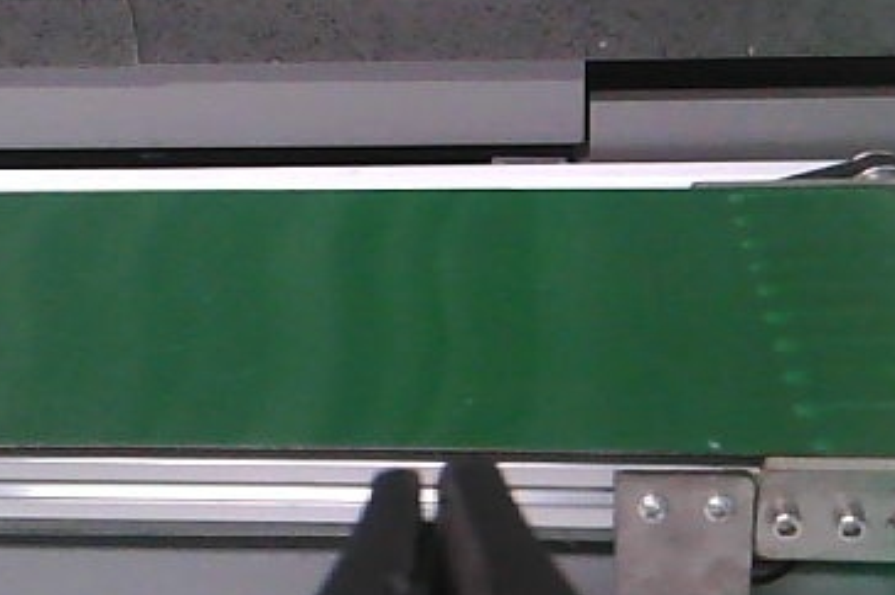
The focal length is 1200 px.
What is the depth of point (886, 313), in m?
0.35
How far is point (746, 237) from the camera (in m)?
0.40
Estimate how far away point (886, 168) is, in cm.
43.8
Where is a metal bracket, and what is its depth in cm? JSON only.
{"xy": [682, 522], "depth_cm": 30.3}
